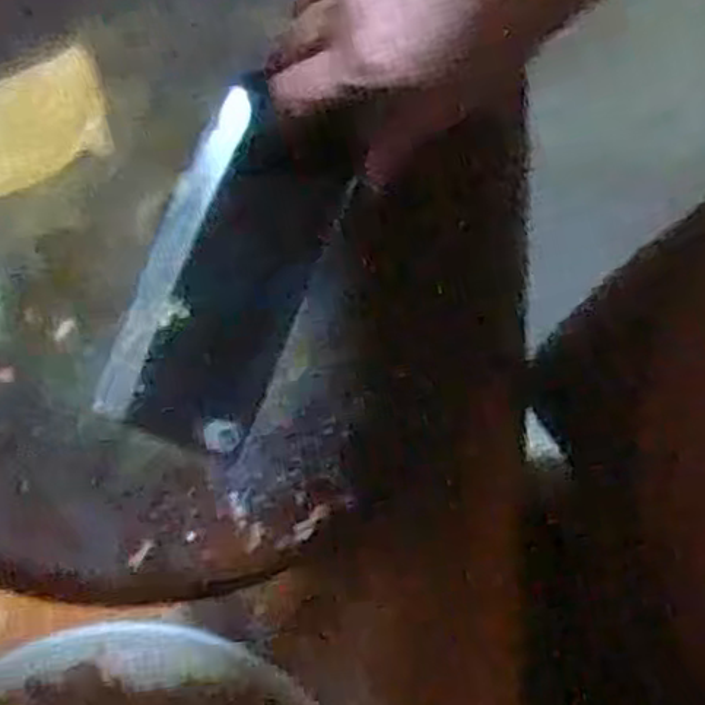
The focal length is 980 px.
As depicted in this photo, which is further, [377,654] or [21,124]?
[21,124]

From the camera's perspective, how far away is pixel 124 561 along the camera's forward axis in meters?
0.462

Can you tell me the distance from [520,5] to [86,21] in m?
0.229

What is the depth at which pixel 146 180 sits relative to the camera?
1.678ft

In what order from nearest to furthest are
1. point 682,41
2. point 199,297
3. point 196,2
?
point 682,41
point 199,297
point 196,2

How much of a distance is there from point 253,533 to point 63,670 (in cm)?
11.1

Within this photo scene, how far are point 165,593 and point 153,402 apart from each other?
0.319ft

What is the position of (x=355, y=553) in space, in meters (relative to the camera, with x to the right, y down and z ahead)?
(0.001, 0.095, 0.458)

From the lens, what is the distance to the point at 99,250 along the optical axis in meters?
0.503

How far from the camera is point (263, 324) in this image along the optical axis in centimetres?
48.5

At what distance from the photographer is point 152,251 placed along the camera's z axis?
0.501 meters

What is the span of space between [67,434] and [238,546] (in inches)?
4.01

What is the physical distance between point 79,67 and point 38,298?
0.405 ft

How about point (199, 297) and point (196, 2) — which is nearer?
point (199, 297)

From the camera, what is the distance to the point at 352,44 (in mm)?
423

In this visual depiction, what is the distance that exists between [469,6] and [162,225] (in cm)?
18.6

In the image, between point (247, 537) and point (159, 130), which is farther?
point (159, 130)

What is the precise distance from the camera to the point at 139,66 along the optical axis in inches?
20.39

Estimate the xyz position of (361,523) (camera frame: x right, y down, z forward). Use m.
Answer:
(0.004, 0.081, 0.461)

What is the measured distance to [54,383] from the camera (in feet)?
1.588

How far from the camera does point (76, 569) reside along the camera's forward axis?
474 mm

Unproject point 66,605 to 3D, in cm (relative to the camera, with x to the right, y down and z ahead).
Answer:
(-14.5, 12.8, 48.8)

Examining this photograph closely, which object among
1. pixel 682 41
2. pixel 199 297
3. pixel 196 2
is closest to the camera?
pixel 682 41
